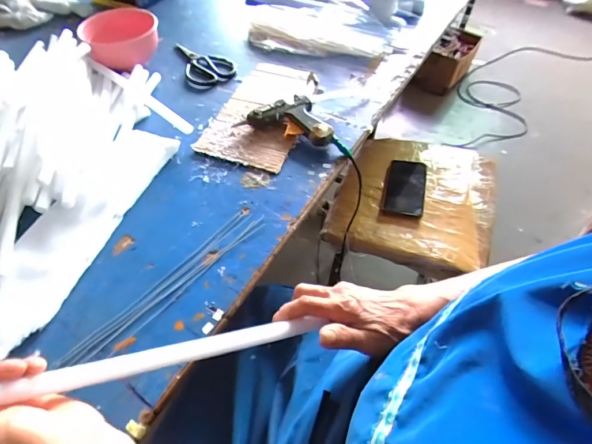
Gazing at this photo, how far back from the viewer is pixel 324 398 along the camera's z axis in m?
0.360

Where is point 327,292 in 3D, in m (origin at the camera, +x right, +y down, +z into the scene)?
(0.030, 0.070, 0.365)

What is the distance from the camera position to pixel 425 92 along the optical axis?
1562 millimetres

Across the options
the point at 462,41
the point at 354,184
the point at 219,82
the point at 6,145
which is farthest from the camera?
the point at 462,41

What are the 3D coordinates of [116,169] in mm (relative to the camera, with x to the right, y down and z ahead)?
(-268, -78, 511)

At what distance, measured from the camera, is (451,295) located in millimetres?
384

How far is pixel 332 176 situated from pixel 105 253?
1.090ft

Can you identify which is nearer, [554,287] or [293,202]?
[554,287]

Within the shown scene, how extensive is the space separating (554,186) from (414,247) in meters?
1.196

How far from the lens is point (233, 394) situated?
0.510m

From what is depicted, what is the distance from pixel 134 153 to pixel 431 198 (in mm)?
586

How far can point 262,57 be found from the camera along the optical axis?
74.1 cm

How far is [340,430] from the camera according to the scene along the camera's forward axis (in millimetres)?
352

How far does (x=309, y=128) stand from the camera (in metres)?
0.570

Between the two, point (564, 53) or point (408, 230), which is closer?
point (408, 230)

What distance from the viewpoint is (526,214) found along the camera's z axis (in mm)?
1607

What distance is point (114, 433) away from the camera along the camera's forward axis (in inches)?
9.61

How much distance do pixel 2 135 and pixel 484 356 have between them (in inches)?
25.17

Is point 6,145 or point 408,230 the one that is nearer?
point 6,145

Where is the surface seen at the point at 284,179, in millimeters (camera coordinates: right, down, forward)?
(-18, -63, 534)

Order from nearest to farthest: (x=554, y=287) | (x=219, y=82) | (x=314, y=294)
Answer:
(x=554, y=287) < (x=314, y=294) < (x=219, y=82)

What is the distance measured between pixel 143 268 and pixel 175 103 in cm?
35.6

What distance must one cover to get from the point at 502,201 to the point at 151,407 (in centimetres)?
159.9
